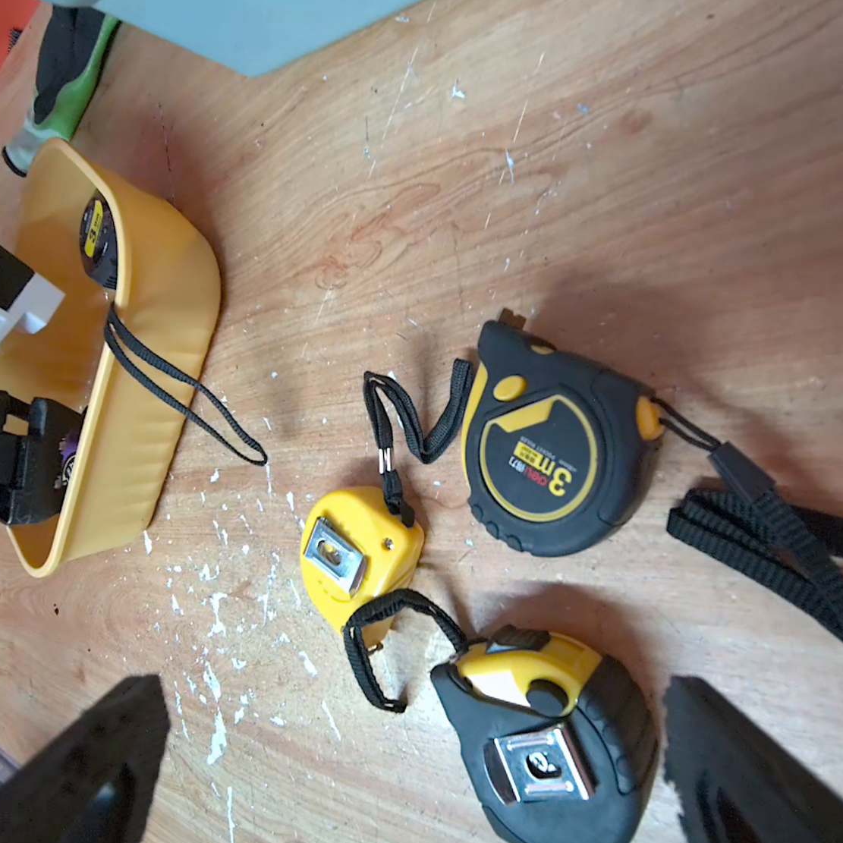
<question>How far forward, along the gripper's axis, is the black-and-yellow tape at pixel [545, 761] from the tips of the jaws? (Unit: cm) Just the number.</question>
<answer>3.6</answer>
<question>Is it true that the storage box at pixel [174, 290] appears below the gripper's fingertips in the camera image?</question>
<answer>No.</answer>
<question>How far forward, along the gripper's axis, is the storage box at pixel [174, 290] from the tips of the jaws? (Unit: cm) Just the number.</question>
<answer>22.1</answer>
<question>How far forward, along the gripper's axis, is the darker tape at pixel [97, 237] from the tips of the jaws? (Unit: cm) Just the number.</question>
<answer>28.3</answer>
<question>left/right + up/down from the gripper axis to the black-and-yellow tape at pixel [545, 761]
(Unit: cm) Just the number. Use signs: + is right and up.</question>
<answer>3.8, -7.3</answer>
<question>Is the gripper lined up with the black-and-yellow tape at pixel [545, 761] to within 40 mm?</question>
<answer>No.</answer>
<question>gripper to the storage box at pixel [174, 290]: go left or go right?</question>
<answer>left</answer>
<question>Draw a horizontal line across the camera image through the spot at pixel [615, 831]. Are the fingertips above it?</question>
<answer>Yes.</answer>
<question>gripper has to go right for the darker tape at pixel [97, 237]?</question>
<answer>No.</answer>
